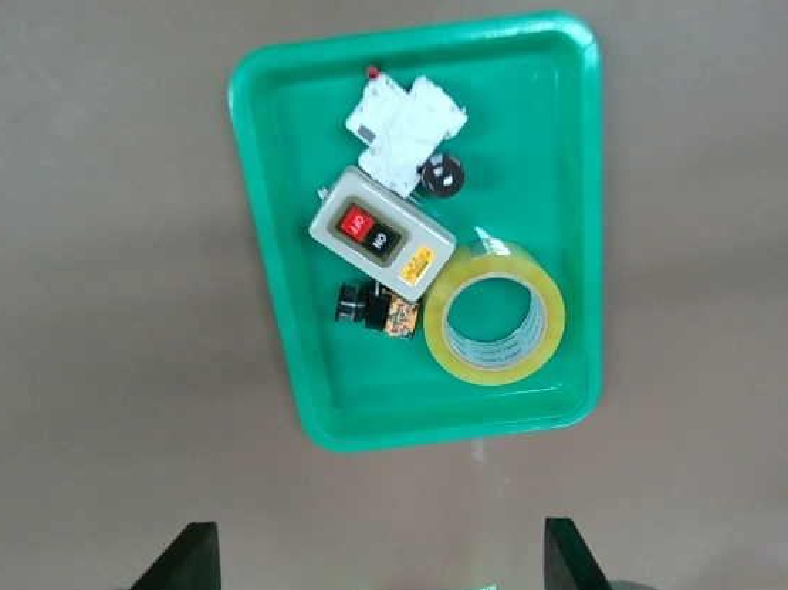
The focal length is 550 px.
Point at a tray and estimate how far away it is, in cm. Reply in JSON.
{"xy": [372, 390], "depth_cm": 50.2}
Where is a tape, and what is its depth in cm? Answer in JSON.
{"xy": [507, 359], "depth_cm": 45.1}
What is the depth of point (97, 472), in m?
0.53
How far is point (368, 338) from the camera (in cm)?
48.2
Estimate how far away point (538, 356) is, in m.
0.44
